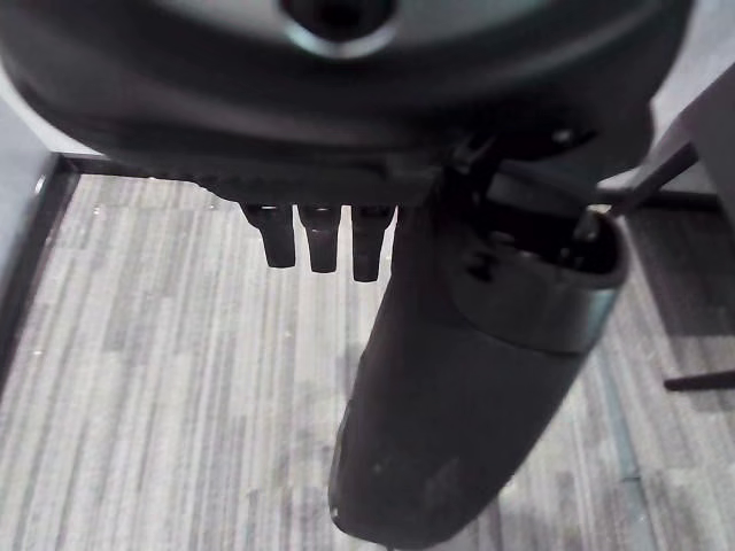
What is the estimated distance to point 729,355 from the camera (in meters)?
0.797

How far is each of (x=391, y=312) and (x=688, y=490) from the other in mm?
958

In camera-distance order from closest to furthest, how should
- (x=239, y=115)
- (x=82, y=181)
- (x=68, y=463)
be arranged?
1. (x=239, y=115)
2. (x=68, y=463)
3. (x=82, y=181)

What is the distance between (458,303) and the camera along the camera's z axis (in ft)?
0.199

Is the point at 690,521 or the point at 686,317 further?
the point at 686,317

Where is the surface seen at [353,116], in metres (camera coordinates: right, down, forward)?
(-0.002, -0.023, 0.046)

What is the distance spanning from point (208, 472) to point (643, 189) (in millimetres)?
1019

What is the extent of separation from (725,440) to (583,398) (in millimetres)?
336

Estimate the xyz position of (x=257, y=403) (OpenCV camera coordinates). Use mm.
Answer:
(-199, 207, 626)

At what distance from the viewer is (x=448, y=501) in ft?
0.304

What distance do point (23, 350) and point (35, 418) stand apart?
0.411ft

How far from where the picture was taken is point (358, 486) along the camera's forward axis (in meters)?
0.102

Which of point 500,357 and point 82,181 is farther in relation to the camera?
point 82,181

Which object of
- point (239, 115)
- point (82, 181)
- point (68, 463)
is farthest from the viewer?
point (82, 181)

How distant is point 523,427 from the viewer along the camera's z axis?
0.072 meters

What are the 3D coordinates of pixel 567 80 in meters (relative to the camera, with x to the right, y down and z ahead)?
(0.025, -0.026, 0.043)

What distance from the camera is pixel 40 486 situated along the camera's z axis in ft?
1.787

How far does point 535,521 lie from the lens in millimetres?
616

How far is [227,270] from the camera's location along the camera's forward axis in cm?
70.7

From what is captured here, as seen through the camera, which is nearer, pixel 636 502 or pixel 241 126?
pixel 241 126

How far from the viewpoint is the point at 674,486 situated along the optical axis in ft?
2.207

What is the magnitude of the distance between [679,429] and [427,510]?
92.0 cm

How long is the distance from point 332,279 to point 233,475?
39.6cm
